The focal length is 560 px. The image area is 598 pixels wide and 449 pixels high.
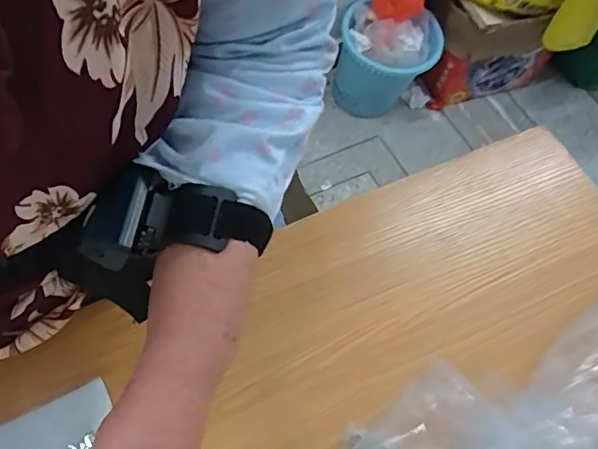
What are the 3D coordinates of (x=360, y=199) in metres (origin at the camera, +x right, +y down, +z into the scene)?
(0.065, -0.027, 0.689)

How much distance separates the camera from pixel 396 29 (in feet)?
5.376

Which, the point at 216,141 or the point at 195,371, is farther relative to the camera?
the point at 216,141

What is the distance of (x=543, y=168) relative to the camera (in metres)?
0.779

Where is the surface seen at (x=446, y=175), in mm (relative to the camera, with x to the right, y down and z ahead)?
(161, -54, 699)

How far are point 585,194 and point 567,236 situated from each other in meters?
0.064

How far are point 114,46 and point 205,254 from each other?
0.117 metres

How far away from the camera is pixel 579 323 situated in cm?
65.0

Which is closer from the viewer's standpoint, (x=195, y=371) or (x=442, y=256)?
(x=195, y=371)

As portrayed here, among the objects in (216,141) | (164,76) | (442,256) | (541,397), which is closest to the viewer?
(164,76)

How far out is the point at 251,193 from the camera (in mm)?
314

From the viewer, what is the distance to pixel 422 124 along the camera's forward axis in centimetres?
192.7

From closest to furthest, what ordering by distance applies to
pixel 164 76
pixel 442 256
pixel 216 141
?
pixel 164 76
pixel 216 141
pixel 442 256

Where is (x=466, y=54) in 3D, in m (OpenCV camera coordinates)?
(0.451, -0.475, 1.761)

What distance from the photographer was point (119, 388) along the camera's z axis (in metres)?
0.506

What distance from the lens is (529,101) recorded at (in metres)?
2.179

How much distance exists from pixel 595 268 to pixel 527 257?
0.214ft

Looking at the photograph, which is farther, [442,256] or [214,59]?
[442,256]

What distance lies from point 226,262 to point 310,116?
9.8 centimetres

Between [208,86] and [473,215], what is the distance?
17.90 inches

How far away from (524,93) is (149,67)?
2117 millimetres

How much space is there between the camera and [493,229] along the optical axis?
0.696m

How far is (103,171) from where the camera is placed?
28.9 centimetres
